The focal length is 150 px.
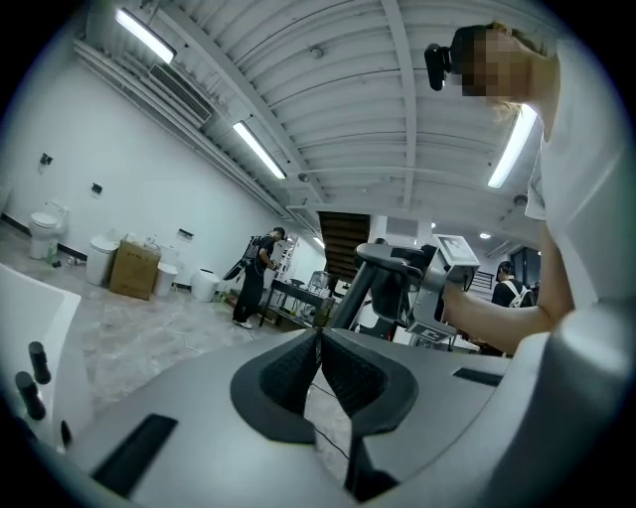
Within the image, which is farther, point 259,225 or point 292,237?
point 292,237

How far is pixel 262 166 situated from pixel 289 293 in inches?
103.51

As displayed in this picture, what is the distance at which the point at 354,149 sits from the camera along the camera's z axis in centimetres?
186.2

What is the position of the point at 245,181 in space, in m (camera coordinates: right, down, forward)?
(-1.505, -1.557, 2.807)

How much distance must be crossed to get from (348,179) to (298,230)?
9.553 feet

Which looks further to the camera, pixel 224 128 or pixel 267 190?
pixel 267 190

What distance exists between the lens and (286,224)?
4.653m

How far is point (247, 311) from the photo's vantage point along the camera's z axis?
2.141 m

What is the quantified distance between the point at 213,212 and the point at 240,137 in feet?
5.181

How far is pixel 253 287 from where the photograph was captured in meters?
2.193

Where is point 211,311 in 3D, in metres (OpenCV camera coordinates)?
(-1.788, 0.953, 2.136)

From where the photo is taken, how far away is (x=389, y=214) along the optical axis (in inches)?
106.14

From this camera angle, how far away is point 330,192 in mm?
3111

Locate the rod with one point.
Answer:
[349,295]

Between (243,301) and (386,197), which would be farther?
(386,197)

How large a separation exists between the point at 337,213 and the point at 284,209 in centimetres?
142.7

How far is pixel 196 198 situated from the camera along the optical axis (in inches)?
91.69

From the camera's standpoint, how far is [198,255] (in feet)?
8.470
